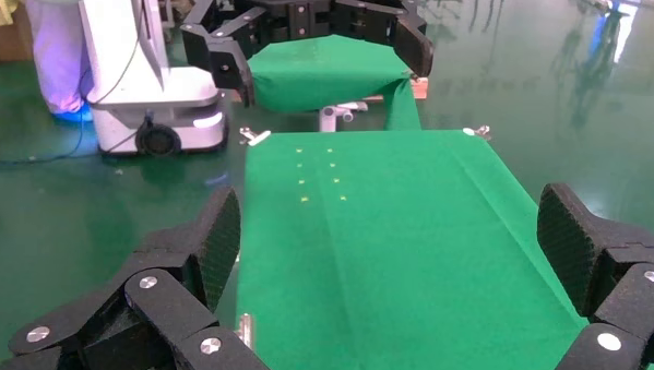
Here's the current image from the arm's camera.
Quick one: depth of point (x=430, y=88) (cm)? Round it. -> 269 cm.
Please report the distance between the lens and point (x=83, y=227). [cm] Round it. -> 167 cm.
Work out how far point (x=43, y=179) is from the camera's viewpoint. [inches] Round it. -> 75 in.
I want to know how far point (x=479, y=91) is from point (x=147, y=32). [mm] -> 1736 mm.
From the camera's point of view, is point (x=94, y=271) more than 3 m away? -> No.
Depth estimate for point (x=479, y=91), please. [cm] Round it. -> 263 cm.
